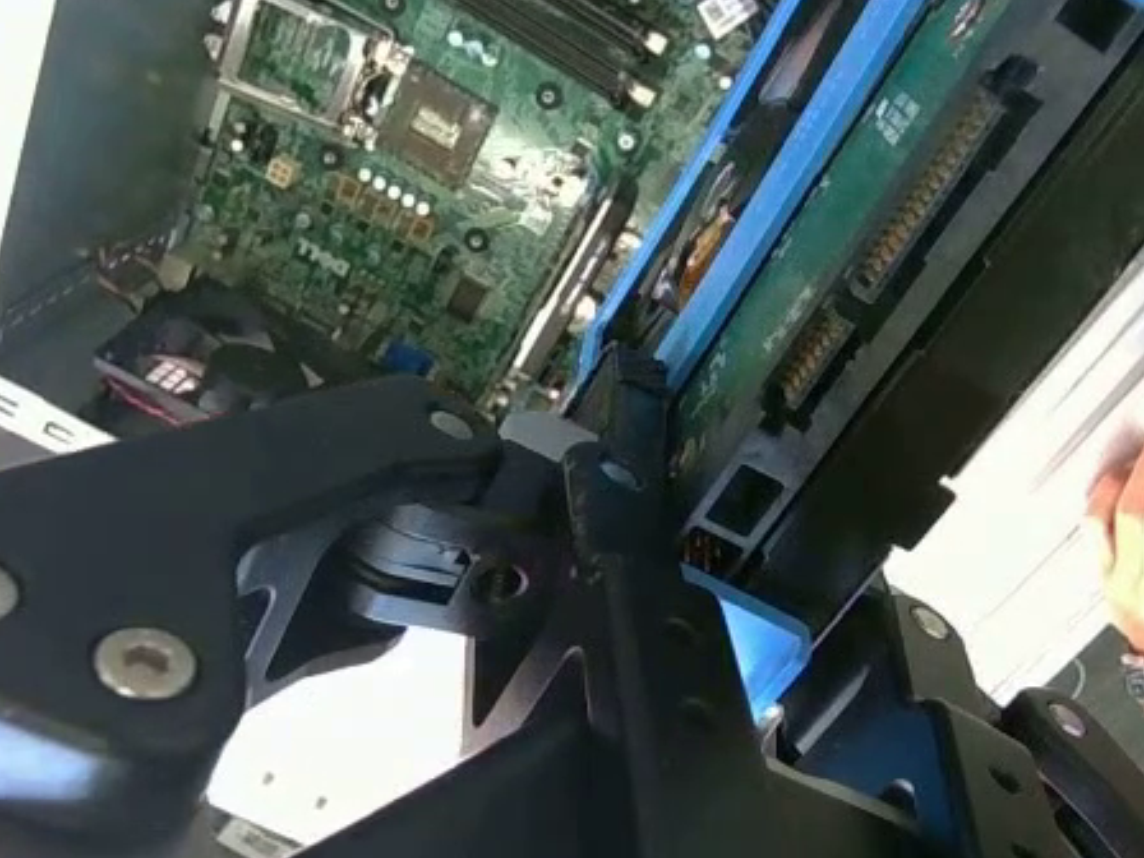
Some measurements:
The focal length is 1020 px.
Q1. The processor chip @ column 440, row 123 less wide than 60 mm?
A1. yes

